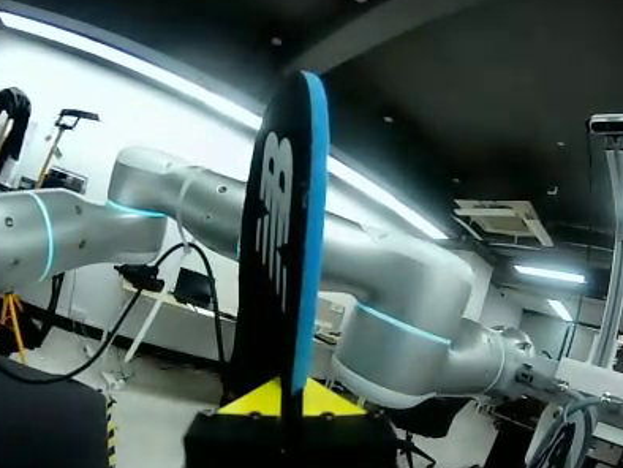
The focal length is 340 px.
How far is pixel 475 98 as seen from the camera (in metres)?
2.43

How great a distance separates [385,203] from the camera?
4.07m

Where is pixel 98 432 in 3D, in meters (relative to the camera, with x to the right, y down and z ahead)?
(-0.465, 0.430, 0.524)

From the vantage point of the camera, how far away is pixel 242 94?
2.90 meters

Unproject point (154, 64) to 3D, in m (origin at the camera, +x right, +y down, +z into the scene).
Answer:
(-1.362, -1.558, 2.464)

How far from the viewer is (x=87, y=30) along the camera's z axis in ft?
6.86

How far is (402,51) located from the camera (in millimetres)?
2326

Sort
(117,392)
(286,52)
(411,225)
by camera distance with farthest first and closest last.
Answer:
(411,225) → (286,52) → (117,392)

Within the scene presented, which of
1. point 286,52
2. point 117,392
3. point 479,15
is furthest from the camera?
point 286,52

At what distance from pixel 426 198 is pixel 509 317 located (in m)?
3.40

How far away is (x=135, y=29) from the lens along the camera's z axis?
2.33 metres

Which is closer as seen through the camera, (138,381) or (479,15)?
(479,15)

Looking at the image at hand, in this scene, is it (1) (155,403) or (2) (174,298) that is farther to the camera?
(2) (174,298)

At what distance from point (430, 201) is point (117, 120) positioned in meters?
3.75

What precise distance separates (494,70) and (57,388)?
9.747ft

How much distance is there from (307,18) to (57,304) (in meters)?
3.35

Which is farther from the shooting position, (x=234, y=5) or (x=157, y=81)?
(x=157, y=81)

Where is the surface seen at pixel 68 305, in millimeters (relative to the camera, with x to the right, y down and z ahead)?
(-2228, 622, 2422)

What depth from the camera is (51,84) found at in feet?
7.25

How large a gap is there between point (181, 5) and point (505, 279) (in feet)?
19.70

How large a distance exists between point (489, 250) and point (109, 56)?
541.2cm

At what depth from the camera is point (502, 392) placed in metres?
0.47

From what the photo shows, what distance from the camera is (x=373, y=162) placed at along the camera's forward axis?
3.71m
